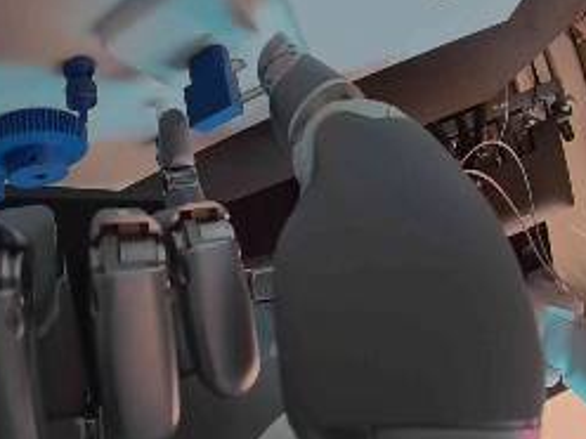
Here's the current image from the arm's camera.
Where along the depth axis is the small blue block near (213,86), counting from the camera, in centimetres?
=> Somewhere near 12.4 centimetres.
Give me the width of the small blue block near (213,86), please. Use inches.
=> My estimate is 0.9 inches.
